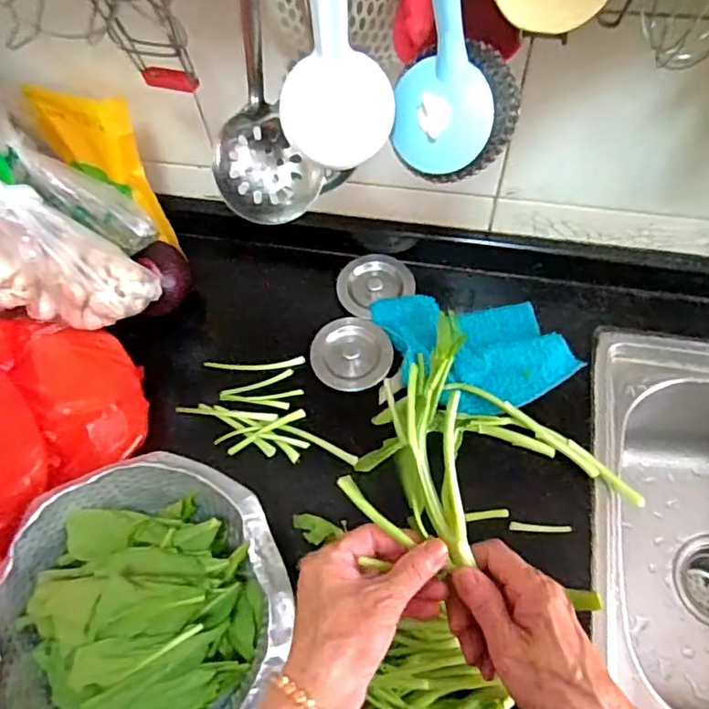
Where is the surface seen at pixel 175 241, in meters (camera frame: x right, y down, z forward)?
(-0.208, -0.131, 0.696)

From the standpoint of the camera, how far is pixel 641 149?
56.1cm

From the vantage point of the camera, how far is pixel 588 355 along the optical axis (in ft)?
2.13

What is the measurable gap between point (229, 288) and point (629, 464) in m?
0.59

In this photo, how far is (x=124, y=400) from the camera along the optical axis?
22.66 inches

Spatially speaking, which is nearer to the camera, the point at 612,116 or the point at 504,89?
the point at 504,89

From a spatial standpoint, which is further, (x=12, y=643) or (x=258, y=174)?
(x=12, y=643)

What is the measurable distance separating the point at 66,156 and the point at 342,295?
1.044 ft

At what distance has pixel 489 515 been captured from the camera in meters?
0.57

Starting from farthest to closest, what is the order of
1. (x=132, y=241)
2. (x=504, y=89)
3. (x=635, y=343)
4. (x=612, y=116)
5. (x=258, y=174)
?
(x=635, y=343) > (x=132, y=241) > (x=612, y=116) > (x=258, y=174) > (x=504, y=89)

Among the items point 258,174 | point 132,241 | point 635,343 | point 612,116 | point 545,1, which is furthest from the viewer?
point 635,343

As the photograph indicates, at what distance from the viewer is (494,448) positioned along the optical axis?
599 millimetres

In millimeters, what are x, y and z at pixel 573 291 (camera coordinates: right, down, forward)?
(252, -73, 688)

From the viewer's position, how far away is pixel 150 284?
1.826 feet

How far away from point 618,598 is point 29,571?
522 millimetres

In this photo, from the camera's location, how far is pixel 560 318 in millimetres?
660

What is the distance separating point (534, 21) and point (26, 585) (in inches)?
21.86

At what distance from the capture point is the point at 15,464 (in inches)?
18.88

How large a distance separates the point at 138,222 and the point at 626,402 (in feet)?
1.78

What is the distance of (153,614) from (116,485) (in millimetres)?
128

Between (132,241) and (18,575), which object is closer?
(18,575)

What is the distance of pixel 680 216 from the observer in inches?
24.24

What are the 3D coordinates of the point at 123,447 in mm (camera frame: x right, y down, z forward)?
(-222, 89, 576)
